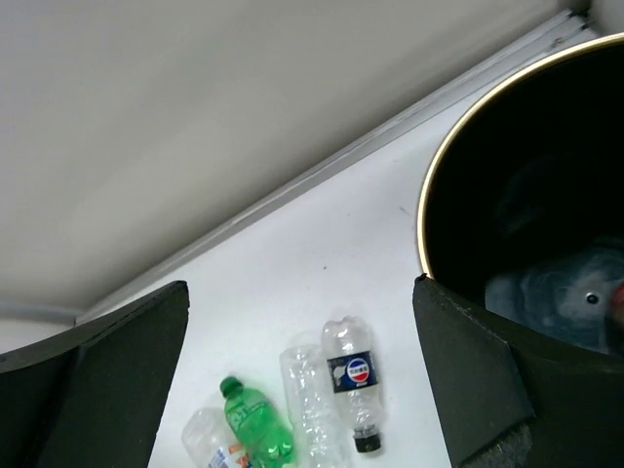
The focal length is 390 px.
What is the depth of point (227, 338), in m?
0.64
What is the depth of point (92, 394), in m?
0.08
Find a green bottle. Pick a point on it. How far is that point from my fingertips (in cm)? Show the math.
Where the fingertips would meet: at (300, 286), depth ≈ 14.9 cm
Green bottle: at (256, 424), depth ≈ 50.2 cm
Ahead = object depth - fingertip depth = 50.2 - 14.9 = 35.3 cm
Right of the fingertips ≈ -6.9 cm
Down from the fingertips ≈ 22.7 cm
Total distance = √(ahead² + right² + down²) = √(35.3² + (-6.9)² + 22.7²) = 42.5 cm
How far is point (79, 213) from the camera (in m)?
0.67
